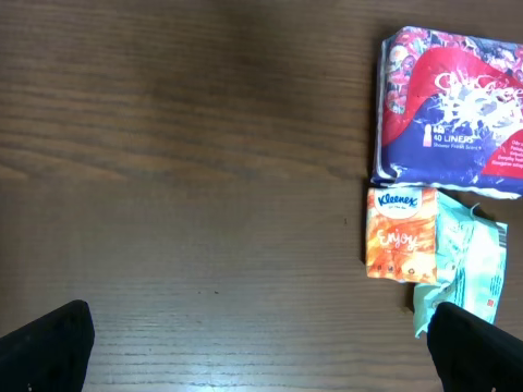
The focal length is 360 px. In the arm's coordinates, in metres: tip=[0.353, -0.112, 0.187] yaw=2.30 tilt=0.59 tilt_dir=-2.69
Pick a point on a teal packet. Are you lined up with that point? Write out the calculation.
Teal packet: pixel (472, 239)
Spot straight below the gripper: (213, 265)
Offset right in the picture ≈ 0.206 m
Offset up in the picture ≈ 0.023 m
Picture right, in the arm's axes = (cos(yaw), sin(yaw)) = (cos(2.30), sin(2.30)) = (-0.666, 0.746)
Picture up, in the arm's axes = (-sin(yaw), cos(yaw)) = (-0.746, -0.666)
Move = offset right × picture right + offset up × picture up = 0.206 × (-0.666, 0.746) + 0.023 × (-0.746, -0.666) = (-0.154, 0.138) m
Goal = tip + move = (0.353, -0.112) + (-0.154, 0.138) = (0.199, 0.026) m
Length of the move = √((-0.154)² + 0.138²) = 0.207 m
Lined up (within 0.02 m)? 0.207 ≥ 0.02, so no
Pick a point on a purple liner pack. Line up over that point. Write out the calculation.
Purple liner pack: pixel (458, 113)
Spot straight below the gripper: (213, 265)
Offset right in the picture ≈ 0.175 m
Offset up in the picture ≈ 0.117 m
Picture right, in the arm's axes = (cos(yaw), sin(yaw)) = (cos(2.30), sin(2.30)) = (-0.666, 0.746)
Picture up, in the arm's axes = (-sin(yaw), cos(yaw)) = (-0.746, -0.666)
Move = offset right × picture right + offset up × picture up = 0.175 × (-0.666, 0.746) + 0.117 × (-0.746, -0.666) = (-0.204, 0.053) m
Goal = tip + move = (0.353, -0.112) + (-0.204, 0.053) = (0.149, -0.059) m
Length of the move = √((-0.204)² + 0.053²) = 0.211 m
Lined up before moving (within 0.02 m)? 0.211 ≥ 0.02, so no
